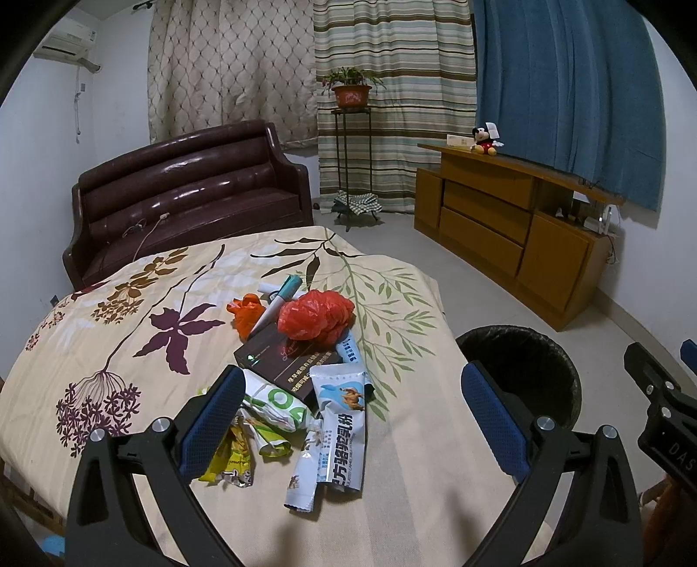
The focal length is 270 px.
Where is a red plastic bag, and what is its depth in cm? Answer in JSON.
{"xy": [320, 315], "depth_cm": 22.5}
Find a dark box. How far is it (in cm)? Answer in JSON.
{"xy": [284, 361], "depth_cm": 22.1}
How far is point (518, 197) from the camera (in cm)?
102.9
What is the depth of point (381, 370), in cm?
23.6
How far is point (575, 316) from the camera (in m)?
1.072
